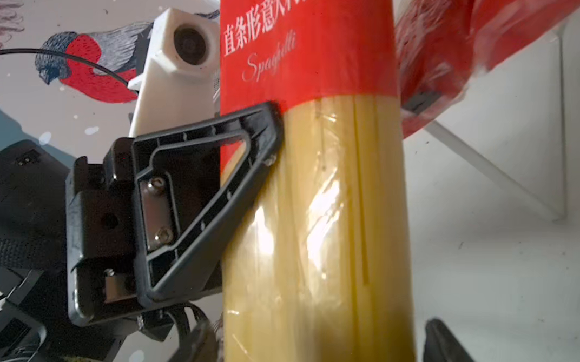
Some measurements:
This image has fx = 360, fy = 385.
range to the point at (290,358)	114 millimeters.
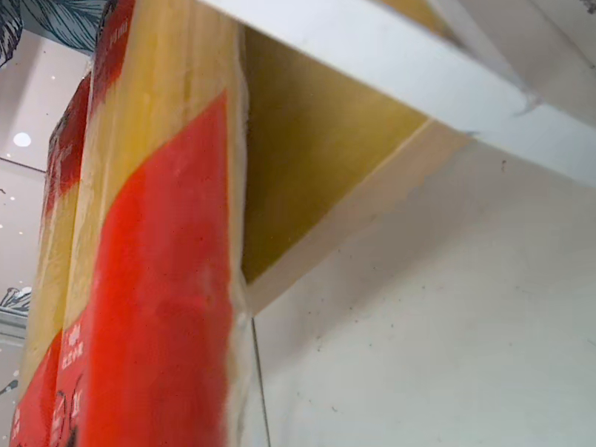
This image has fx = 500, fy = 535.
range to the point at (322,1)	79 millimeters.
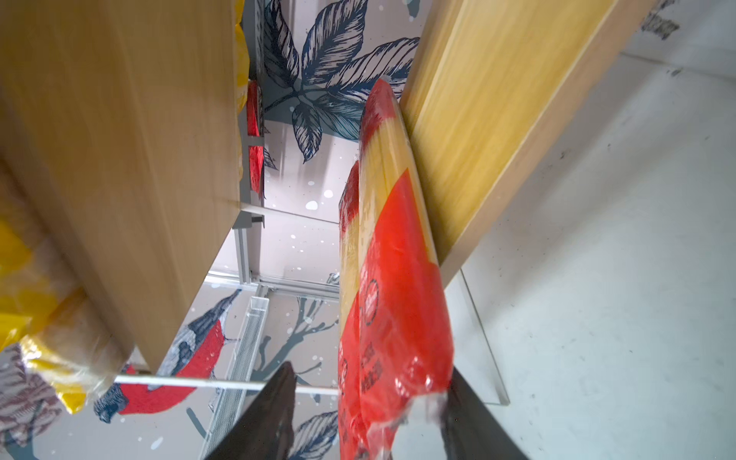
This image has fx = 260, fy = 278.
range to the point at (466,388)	79 millimeters.
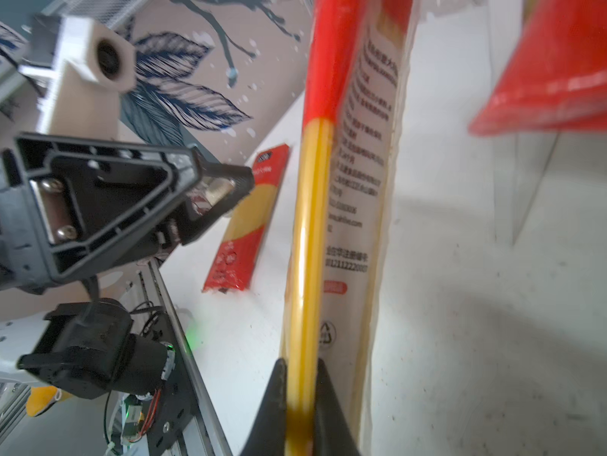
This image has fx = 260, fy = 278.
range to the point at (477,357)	196 millimeters.
